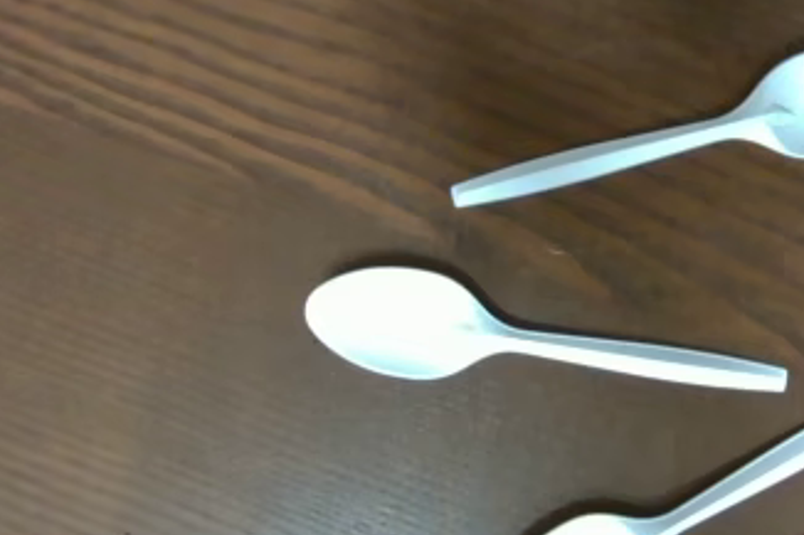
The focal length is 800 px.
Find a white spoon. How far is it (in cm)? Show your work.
Pixel: (400, 319)
Opposite edges: (306, 302), (739, 389)
Size in the image = √((739 - 306)² + (389 - 302)²) = 442 px
Physical size ≈ 15.5 cm
Depth = focal length × physical size / size in the image = 800 × 15.5 / 442 = 28.1 cm
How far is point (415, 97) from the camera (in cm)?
28.8
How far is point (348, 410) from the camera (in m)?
0.288
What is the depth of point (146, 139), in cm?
29.1
